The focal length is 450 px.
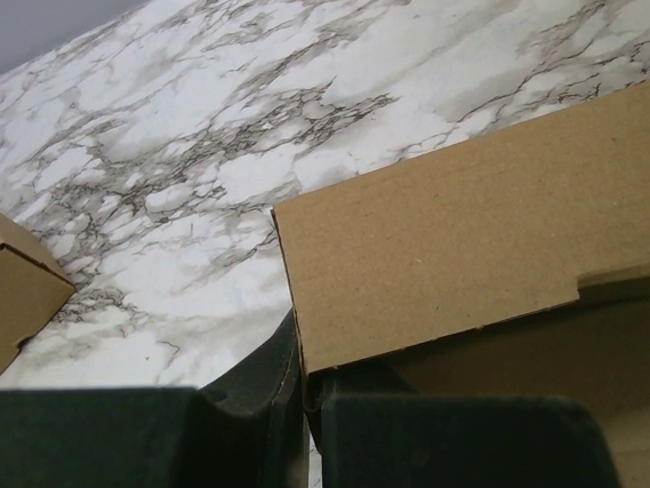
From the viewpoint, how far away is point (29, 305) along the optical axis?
27.8 centimetres

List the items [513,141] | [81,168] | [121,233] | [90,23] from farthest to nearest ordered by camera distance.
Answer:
[90,23]
[81,168]
[121,233]
[513,141]

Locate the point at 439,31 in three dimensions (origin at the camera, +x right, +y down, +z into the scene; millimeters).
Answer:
(76, -140, 294)

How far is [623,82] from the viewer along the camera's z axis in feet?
0.715

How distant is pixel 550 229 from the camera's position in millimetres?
88

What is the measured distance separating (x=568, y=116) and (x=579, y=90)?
156 mm

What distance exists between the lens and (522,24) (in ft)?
0.879

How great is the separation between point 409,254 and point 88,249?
0.287 meters

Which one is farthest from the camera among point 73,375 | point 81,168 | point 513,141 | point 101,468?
point 81,168

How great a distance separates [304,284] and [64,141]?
41.1 cm

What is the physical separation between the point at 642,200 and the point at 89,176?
1.248ft

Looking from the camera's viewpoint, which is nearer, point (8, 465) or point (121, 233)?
point (8, 465)

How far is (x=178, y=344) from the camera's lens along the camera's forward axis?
9.40 inches

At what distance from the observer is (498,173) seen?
9.7 centimetres

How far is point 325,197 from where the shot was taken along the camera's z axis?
4.13 inches

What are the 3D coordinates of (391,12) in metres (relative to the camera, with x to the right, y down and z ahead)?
(0.049, -0.170, 0.328)

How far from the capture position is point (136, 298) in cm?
27.0

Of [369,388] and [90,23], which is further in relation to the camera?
[90,23]

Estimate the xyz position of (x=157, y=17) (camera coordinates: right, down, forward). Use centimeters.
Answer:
(-18.0, -24.3, 49.0)

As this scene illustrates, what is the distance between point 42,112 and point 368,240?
0.497 meters

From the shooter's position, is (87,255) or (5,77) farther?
(5,77)

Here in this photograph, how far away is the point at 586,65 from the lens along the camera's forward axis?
233 mm

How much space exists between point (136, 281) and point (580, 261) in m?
0.256
